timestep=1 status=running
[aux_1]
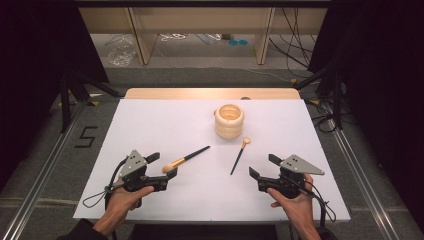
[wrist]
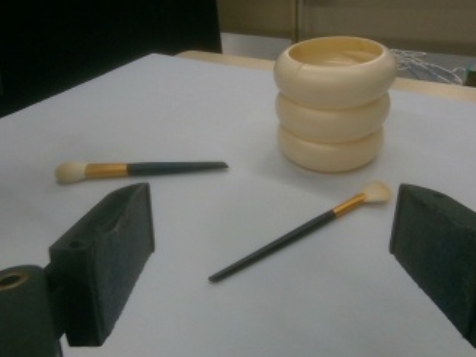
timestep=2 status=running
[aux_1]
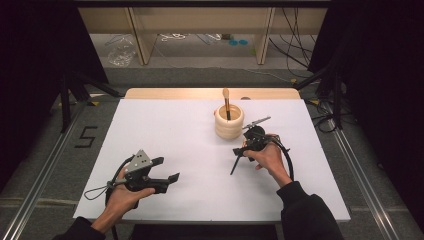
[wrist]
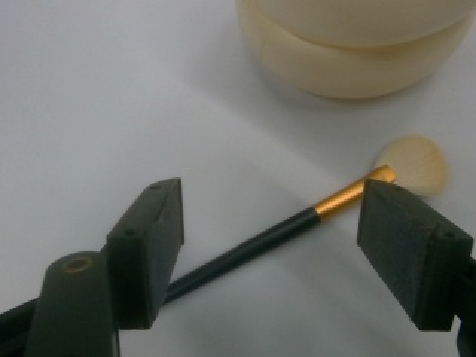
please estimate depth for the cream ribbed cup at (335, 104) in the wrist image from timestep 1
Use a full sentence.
The cream ribbed cup at (335, 104) in the wrist image from timestep 1 sits 25.3 centimeters from the camera.

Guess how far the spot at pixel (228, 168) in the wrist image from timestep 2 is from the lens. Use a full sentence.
The spot at pixel (228, 168) in the wrist image from timestep 2 is at a depth of 14.6 centimeters.

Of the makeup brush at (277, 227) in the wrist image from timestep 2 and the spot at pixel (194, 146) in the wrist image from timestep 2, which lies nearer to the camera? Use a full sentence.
Of the two, the makeup brush at (277, 227) in the wrist image from timestep 2 and the spot at pixel (194, 146) in the wrist image from timestep 2, the one nearest the camera is the makeup brush at (277, 227) in the wrist image from timestep 2.

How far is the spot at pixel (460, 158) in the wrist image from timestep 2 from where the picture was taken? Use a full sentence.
The spot at pixel (460, 158) in the wrist image from timestep 2 lies at roughly 13.2 centimeters from the camera.

